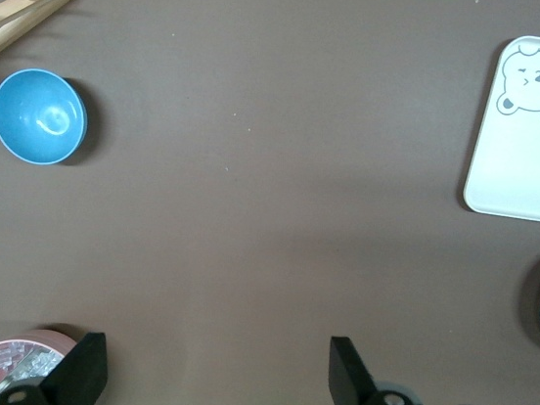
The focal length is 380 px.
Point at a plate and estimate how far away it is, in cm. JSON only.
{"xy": [510, 174], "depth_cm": 59.9}
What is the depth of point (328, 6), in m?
0.558
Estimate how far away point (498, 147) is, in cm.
59.1
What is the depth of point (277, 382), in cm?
68.3
